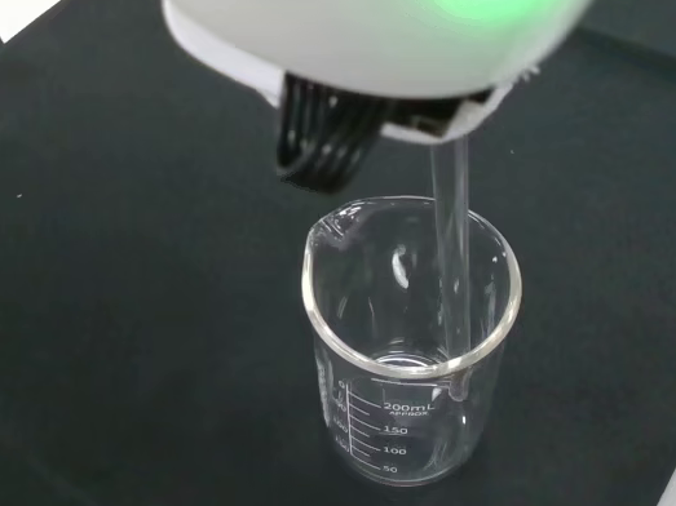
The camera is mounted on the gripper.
Point 441,368 has a depth from the camera of 232 mm.
From the viewpoint of this photo, point 515,269 is 250 mm away.
Between point 485,305 and point 207,232, the one lying at greater depth is point 207,232.
The distance from point 478,485 to point 300,280 is 125 mm.
Measured in 3D, the distance from point 515,269 to point 18,212 is 272 mm.
Point 478,485 appears at a camera distance of 311 mm.
